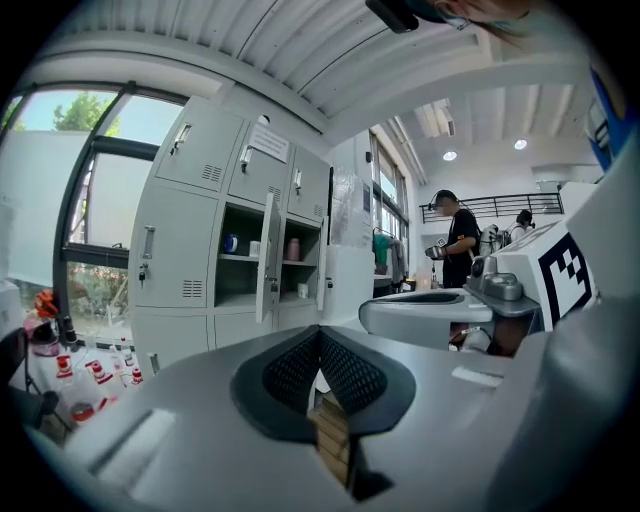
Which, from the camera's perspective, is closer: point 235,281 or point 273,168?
point 273,168

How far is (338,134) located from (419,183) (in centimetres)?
661.2

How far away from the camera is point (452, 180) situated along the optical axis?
469.2 centimetres

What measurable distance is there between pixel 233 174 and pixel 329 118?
172.5cm

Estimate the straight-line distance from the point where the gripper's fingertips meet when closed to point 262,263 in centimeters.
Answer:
38.1

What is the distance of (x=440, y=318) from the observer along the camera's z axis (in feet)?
0.246

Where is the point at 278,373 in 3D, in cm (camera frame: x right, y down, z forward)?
(-2.0, 5.7, 6.0)

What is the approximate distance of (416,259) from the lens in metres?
5.276

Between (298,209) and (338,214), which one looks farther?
(338,214)

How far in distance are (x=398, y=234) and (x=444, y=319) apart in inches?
198.38

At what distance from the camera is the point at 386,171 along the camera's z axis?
13.594 feet

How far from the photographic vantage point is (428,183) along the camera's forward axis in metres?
5.582

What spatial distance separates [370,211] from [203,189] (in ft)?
7.795

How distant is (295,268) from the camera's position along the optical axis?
3.575ft

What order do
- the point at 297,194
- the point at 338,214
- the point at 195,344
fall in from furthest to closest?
the point at 338,214 → the point at 297,194 → the point at 195,344

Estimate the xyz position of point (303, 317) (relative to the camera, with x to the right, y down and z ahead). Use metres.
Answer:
(-0.095, 0.357, 0.807)

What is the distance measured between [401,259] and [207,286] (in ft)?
8.849

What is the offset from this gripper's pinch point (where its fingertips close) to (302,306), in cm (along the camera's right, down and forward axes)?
(-10.7, 23.7, 69.5)

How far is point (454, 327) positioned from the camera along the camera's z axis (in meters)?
0.072

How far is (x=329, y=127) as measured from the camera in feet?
4.913

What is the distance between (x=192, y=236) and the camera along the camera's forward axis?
0.448 metres

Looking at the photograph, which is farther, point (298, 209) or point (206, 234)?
point (298, 209)

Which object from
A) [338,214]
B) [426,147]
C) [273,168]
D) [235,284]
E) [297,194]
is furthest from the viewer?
[426,147]

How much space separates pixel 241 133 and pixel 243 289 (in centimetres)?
91.2

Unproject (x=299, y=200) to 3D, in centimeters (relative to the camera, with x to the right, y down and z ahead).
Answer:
(-11.5, -29.4, 79.6)

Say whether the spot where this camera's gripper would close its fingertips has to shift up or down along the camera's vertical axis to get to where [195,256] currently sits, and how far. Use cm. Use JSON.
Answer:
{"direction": "up", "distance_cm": 4.5}

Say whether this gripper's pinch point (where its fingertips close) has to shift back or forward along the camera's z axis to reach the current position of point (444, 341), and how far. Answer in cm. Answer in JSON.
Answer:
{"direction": "back", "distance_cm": 3.7}
